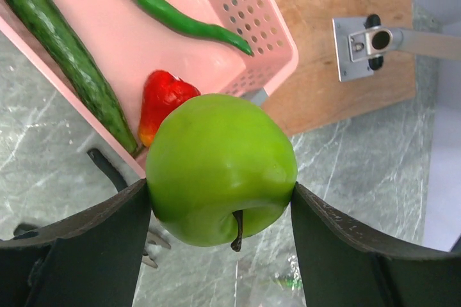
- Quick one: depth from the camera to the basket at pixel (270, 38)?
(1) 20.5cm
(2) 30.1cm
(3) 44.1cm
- 2
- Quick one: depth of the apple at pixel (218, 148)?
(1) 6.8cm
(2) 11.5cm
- 2
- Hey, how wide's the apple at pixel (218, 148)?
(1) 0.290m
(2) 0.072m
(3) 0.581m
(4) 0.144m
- 2
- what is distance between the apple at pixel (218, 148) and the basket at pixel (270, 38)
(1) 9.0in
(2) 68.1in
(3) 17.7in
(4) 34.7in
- 1
